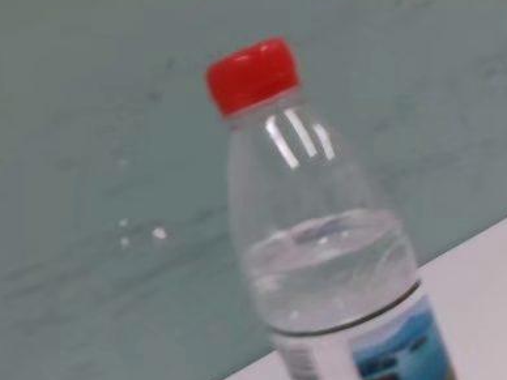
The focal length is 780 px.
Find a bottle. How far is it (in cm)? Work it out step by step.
Position in the image: (327, 259)
Edges: (250, 295), (407, 237)
Apparent size = √((407 - 250)² + (295 - 237)²) = 167 px
True size ≈ 6.2 cm
Distance from the camera = focal length · true size / apparent size = 780 · 6.2 / 167 = 29.0 cm
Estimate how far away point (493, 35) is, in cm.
69.0
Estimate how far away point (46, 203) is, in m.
0.53
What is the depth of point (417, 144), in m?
0.66
